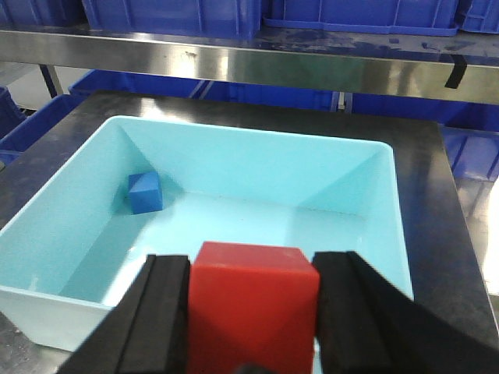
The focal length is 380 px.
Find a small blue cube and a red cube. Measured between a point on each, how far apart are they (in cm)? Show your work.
Small blue cube: pixel (146, 192), depth ≈ 44.6 cm
Red cube: pixel (253, 305), depth ≈ 9.8 cm
Offset across the image ≈ 12.1 cm
Depth offset = 44.6 - 9.8 = 34.8 cm
Distance = sqrt(offset across the image^2 + depth offset^2) = sqrt(12.1^2 + 34.8^2) = 36.8 cm
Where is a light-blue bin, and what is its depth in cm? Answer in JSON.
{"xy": [71, 195], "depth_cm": 38.4}
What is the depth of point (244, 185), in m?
0.468
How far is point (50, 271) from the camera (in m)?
0.362
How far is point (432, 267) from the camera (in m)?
0.404
